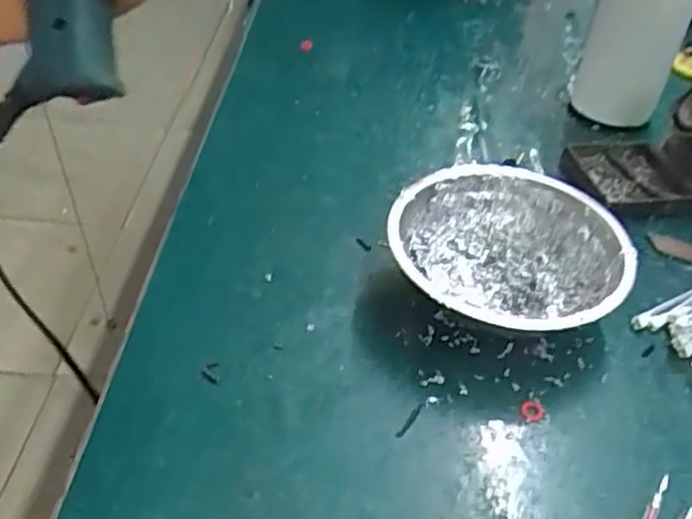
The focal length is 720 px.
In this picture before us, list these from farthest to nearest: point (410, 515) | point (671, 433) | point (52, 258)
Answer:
point (52, 258)
point (671, 433)
point (410, 515)

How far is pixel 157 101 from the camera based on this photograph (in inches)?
69.62

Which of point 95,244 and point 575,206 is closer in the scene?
point 575,206

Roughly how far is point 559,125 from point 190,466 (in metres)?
0.347

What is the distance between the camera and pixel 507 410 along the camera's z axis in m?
0.344

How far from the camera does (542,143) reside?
0.516 m

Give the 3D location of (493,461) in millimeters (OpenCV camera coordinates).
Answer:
(67, 91, 324)

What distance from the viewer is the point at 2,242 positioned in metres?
1.436

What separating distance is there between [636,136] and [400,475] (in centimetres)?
30.6

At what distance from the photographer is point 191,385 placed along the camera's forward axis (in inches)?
13.81

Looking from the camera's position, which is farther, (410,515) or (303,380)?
(303,380)

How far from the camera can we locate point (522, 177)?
0.420 metres

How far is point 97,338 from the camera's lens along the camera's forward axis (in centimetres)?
135.0

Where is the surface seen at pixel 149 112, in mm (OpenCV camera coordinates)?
(-494, -370, 1805)

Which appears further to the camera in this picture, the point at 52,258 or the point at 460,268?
the point at 52,258

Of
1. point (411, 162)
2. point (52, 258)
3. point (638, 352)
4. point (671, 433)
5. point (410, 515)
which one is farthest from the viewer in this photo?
point (52, 258)

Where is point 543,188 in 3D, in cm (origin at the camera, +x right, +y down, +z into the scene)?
(11.4, -4.1, 41.6)

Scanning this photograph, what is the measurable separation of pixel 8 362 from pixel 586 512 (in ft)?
3.720

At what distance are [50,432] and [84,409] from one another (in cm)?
5.9

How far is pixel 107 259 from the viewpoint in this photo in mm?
1446

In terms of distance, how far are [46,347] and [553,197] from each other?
1068mm

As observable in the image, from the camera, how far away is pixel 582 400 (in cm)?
35.3

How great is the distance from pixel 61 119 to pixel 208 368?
1452 millimetres
